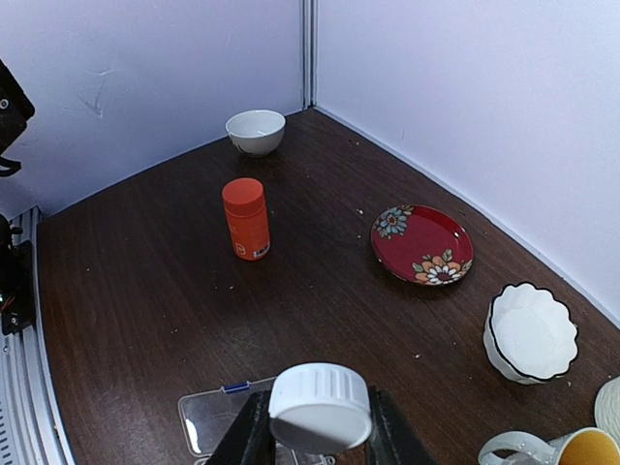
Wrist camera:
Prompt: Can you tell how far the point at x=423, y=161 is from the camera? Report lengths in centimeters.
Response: 63.1 centimeters

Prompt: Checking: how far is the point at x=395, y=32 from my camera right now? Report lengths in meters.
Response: 0.537 meters

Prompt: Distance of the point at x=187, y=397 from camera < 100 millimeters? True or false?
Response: false

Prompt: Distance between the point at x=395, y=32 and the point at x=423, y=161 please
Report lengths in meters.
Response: 0.264 meters

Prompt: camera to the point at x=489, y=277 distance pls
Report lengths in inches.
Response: 17.2 inches

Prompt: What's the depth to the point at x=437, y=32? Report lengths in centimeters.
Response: 47.0 centimeters

